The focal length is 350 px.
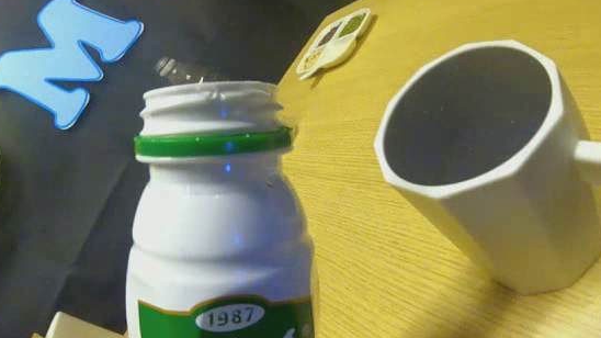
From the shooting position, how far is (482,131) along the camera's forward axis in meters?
0.17

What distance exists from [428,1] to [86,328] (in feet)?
2.76

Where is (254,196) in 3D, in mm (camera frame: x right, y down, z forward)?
(-11, 7, 82)

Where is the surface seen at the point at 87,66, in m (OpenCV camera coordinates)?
(-0.469, -0.299, 0.680)

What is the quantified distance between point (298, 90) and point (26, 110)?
23.19 inches

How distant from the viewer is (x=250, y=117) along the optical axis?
84mm

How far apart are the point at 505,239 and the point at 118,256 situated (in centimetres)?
75.9

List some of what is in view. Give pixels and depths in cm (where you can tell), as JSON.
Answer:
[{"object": "white faceted cup", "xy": [494, 170]}, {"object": "white juice bottle", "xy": [224, 269], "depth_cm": 7.5}]

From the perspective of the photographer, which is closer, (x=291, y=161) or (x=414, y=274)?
(x=414, y=274)

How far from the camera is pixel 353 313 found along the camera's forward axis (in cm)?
22.5

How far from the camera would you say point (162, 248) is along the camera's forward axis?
76 millimetres

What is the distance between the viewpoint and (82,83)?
673 mm

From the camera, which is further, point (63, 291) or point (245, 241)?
point (63, 291)

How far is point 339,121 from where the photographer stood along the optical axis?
0.43m

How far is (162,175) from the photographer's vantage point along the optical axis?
0.264ft

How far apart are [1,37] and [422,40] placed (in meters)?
0.89

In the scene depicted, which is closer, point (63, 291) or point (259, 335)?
point (259, 335)

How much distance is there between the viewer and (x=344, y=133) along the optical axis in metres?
0.41
